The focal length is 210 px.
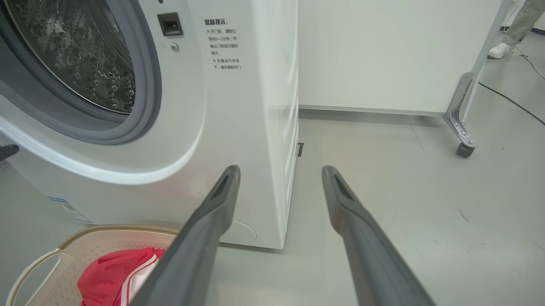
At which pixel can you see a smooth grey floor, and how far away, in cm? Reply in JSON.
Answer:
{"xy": [382, 179], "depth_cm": 60.9}

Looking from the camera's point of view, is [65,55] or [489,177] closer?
[65,55]

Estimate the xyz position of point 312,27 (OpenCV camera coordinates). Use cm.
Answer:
(13.3, -39.0, 63.5)

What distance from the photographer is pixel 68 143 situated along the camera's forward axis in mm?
350

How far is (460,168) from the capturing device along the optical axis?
2.021 feet

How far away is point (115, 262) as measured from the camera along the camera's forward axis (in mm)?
333

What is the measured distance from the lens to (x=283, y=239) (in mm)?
434

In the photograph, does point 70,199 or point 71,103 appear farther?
point 70,199

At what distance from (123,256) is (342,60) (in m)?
0.767

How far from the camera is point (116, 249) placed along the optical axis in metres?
0.407

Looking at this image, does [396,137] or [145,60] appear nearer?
[145,60]

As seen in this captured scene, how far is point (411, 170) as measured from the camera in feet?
2.056

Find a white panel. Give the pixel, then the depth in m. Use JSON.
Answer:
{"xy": [382, 51], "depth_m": 0.643}

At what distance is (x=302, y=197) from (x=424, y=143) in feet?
1.651

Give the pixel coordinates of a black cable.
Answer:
[508,98]

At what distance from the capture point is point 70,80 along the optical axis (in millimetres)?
391

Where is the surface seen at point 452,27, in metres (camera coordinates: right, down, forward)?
(0.521, -0.359, 0.559)

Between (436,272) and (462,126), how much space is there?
0.539 meters

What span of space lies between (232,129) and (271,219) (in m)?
0.191

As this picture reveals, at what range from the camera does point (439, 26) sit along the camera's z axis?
22.21 inches

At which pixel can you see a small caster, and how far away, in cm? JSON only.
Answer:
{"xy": [463, 149], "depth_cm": 64.1}
